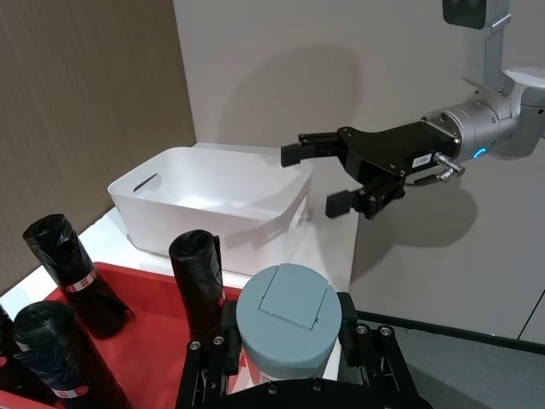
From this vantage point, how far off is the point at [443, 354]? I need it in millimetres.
About 1142 millimetres
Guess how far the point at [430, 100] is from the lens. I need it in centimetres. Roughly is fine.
About 77 centimetres
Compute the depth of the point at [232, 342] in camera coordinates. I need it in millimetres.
About 157 millimetres
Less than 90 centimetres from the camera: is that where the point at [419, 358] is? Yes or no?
No
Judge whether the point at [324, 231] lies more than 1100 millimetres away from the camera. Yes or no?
No
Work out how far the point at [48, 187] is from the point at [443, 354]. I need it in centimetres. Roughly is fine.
About 125 centimetres
